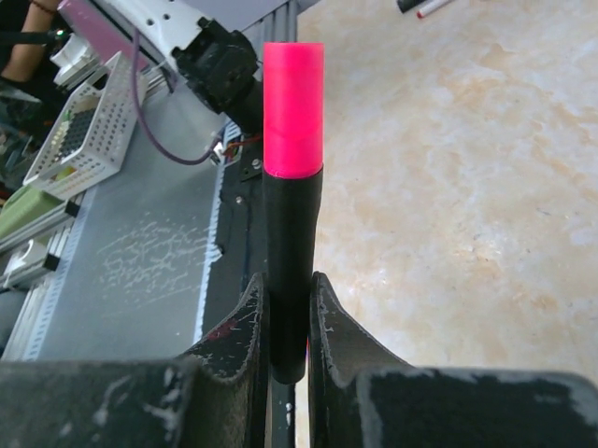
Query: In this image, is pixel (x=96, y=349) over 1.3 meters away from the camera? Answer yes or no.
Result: no
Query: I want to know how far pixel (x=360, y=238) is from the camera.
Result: 0.393 meters
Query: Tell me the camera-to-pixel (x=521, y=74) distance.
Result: 0.378 meters
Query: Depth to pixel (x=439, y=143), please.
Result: 0.394 meters
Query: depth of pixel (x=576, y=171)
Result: 0.307 meters
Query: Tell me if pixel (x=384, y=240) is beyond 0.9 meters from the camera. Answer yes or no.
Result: no
